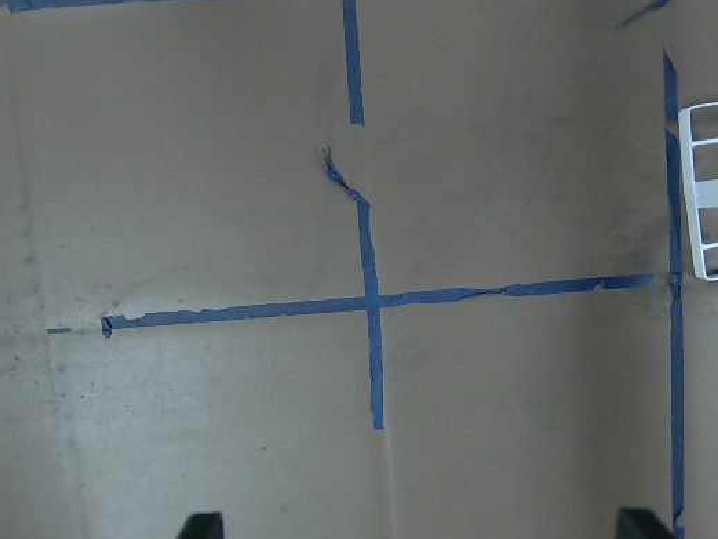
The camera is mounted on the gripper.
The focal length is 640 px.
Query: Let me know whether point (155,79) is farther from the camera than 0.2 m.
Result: yep
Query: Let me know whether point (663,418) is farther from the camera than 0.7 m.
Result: nope
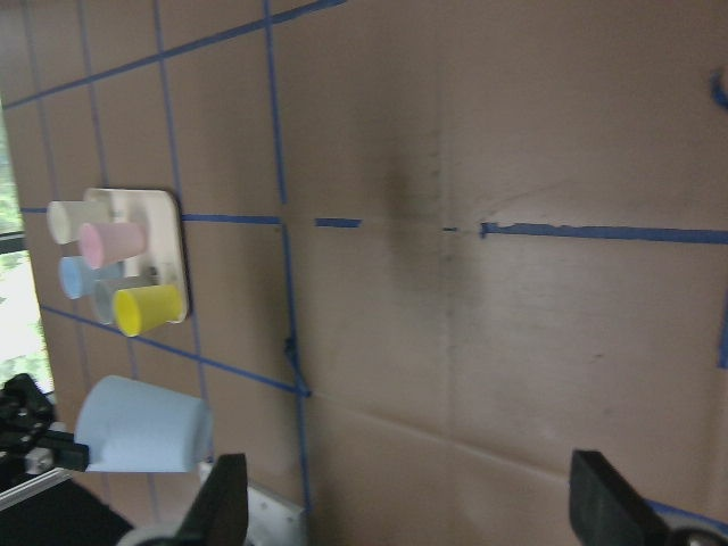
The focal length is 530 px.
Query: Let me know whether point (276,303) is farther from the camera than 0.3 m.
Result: yep
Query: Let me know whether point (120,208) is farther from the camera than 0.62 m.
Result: yep
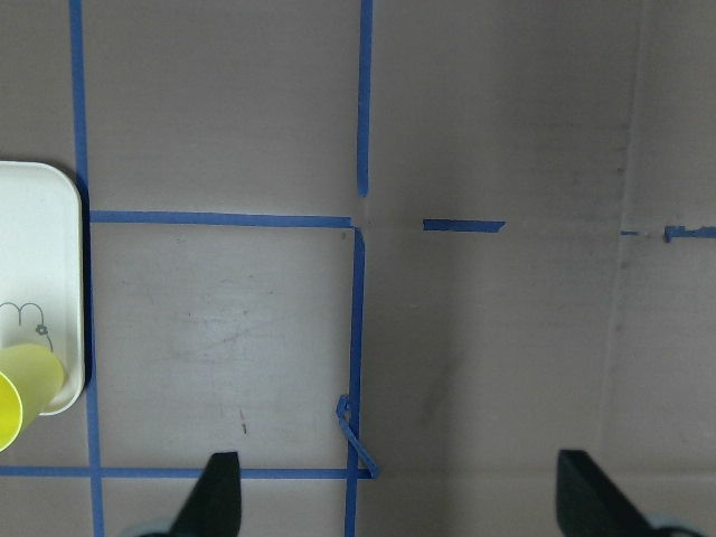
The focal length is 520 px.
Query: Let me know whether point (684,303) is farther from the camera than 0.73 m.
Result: nope
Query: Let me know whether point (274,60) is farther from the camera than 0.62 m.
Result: nope
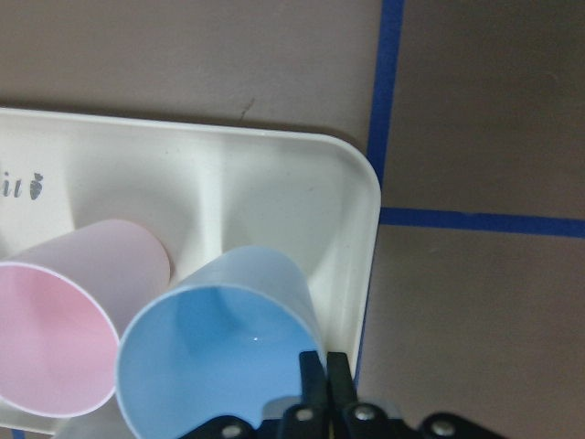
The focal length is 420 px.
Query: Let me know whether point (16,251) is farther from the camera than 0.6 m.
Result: nope
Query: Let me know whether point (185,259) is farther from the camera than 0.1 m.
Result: yep
